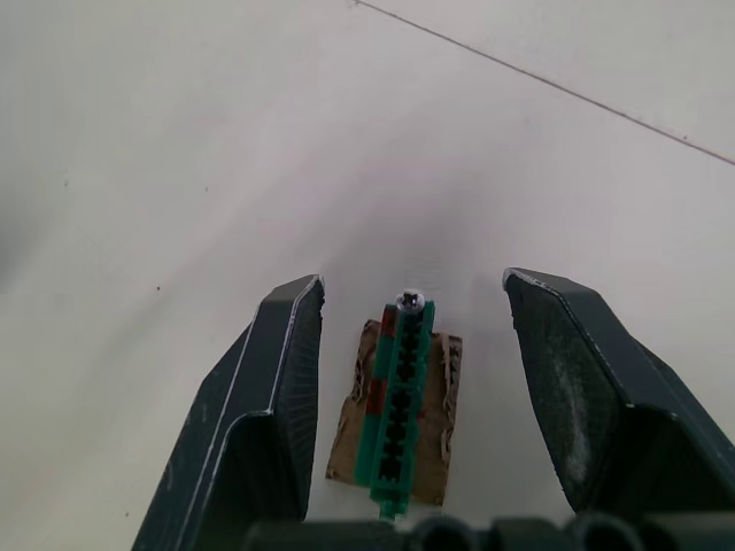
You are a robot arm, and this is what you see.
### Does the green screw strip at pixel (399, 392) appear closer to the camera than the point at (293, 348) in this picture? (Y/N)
N.

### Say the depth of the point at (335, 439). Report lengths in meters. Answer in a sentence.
The point at (335, 439) appears at a camera distance of 0.107 meters.

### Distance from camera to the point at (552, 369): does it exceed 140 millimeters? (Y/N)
N.

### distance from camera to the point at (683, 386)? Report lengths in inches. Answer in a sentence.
Measured from the camera, the point at (683, 386) is 2.4 inches away.

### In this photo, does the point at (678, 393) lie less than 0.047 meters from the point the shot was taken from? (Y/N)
N.

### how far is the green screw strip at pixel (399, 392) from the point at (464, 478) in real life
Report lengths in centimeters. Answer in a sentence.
A string stretched from the point at (464, 478) to the green screw strip at pixel (399, 392) would measure 2.5 centimeters.

